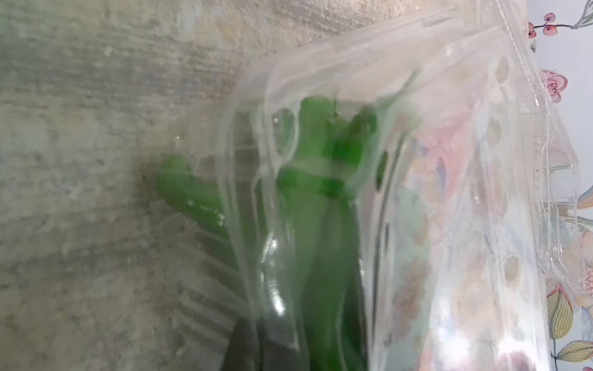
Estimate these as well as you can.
> Check whether the spot at [270, 19] lies at a greater depth than the spot at [145, 158].
[1] Yes
[2] No
1
> The spot at [198, 12] or the spot at [583, 63]: which one is farther away from the camera?
[1] the spot at [198, 12]
[2] the spot at [583, 63]
2
> For this photo, is the spot at [121, 293] or the spot at [582, 186] closer to the camera?
[1] the spot at [121, 293]
[2] the spot at [582, 186]
1
> Is the spot at [104, 334] nearer than 20 centimetres to the camera or not?
[1] Yes
[2] No
1
> How far would I have to move to get from the spot at [198, 12] to the spot at [583, 63] in a straight line?
[1] 42.6 centimetres
[2] 69.7 centimetres
2
> So how far is the spot at [104, 334] from the spot at [121, 293] in cm?
1.0 centimetres.
